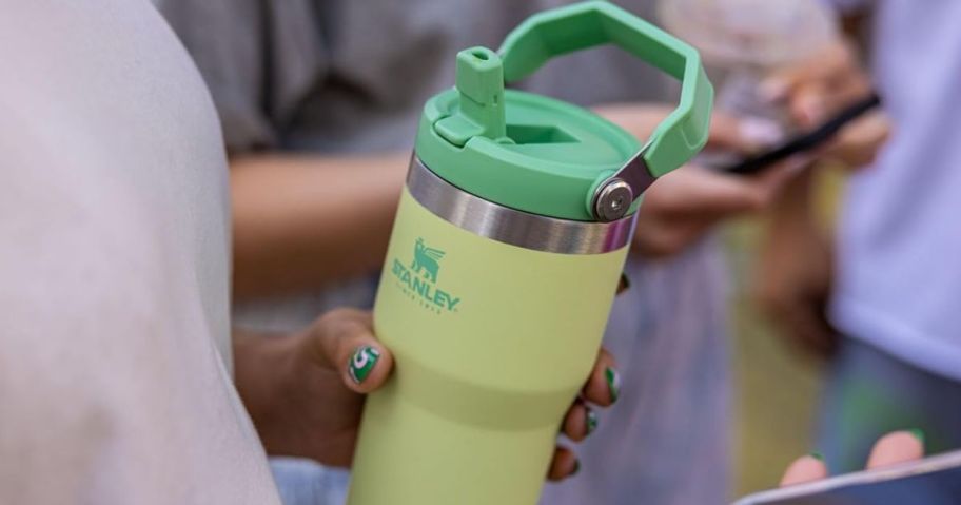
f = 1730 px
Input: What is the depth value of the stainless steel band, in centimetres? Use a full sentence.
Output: Looking through the camera, the stainless steel band is about 67.6 centimeters away.
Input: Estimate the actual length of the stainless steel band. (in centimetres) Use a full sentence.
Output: Lengthwise, the stainless steel band comes in at around 8.8 centimeters.
